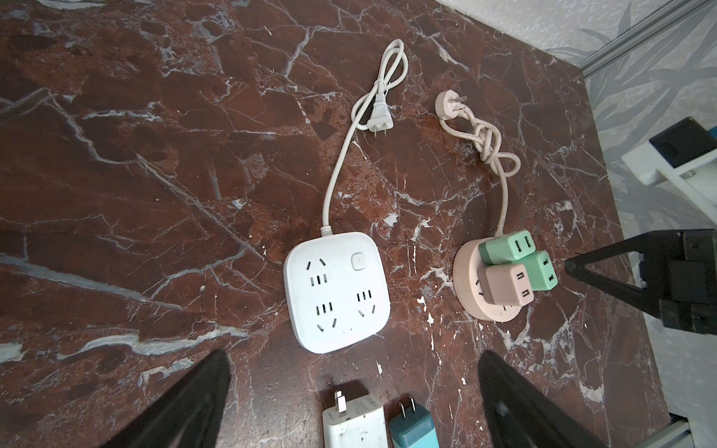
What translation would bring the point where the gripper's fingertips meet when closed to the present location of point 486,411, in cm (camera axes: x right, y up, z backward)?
(4.8, -1.3, 0.3)

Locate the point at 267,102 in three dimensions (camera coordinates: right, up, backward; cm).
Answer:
(-10.1, 12.7, -28.3)

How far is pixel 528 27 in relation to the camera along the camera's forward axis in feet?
1.749

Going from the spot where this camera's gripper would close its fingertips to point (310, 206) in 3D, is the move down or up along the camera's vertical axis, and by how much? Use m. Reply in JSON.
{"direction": "up", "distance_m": 0.068}

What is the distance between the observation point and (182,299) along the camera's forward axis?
0.715ft

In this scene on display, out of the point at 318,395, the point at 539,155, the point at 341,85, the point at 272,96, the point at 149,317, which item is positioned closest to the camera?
the point at 149,317

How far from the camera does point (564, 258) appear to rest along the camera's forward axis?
0.437m

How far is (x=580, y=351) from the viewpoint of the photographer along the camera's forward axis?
40.3cm

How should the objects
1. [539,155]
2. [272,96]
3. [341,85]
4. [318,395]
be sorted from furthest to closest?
[539,155] → [341,85] → [272,96] → [318,395]

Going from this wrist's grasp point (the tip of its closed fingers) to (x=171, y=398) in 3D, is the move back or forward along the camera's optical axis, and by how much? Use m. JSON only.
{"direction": "back", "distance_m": 0.025}

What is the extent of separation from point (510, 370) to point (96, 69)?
0.364 metres

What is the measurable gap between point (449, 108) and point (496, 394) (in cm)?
35.4

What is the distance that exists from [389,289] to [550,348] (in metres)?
0.288

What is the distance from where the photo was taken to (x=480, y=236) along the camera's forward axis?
14.45 inches

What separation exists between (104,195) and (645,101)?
92.8 cm

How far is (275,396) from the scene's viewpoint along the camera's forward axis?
0.230 m

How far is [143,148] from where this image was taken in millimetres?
229

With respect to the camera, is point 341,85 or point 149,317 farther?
point 341,85

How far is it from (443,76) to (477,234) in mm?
244

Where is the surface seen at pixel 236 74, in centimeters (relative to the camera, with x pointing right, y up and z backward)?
(-13.2, 15.3, -27.5)

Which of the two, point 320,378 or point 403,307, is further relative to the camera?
point 403,307

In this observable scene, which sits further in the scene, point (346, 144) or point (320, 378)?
point (346, 144)

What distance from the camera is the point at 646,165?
21.2 centimetres

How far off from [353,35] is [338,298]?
0.332 m

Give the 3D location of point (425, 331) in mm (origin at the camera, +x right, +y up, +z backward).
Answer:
(82, -122, -302)

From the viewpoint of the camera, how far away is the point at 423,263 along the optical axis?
0.320m

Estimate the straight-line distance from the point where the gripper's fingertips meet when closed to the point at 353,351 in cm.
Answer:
18.7
